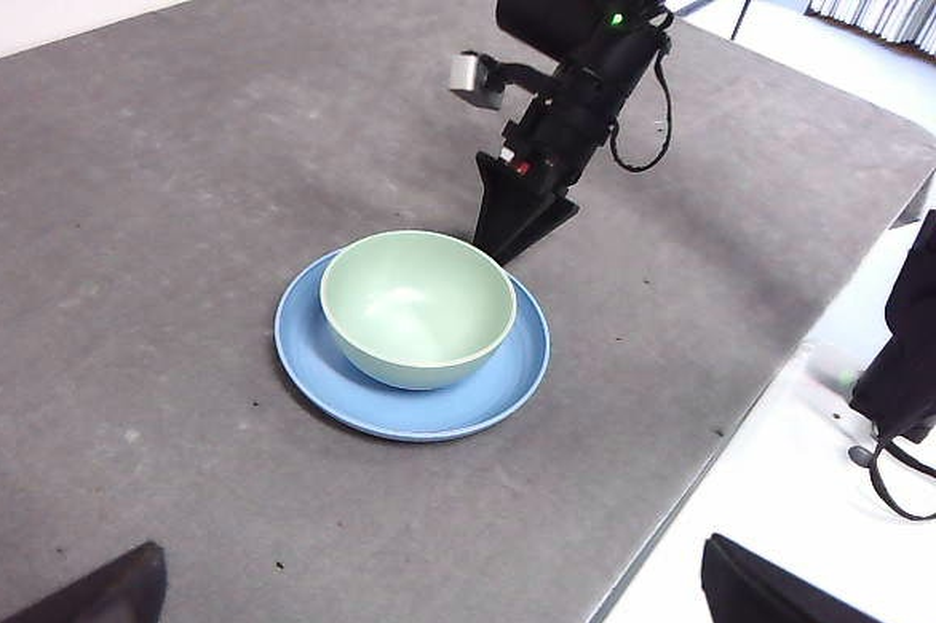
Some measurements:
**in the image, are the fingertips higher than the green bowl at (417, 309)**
No.

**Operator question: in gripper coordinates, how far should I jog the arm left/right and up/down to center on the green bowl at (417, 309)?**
Aligning the claw with the green bowl at (417, 309) in the end effector's frame takes 0.6 inches to the left and 2.8 inches down.

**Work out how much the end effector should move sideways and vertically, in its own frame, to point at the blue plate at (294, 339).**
Move the gripper 4.1 inches to the left and 3.2 inches down.

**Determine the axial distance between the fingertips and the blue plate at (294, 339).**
15.5 inches from the fingertips.

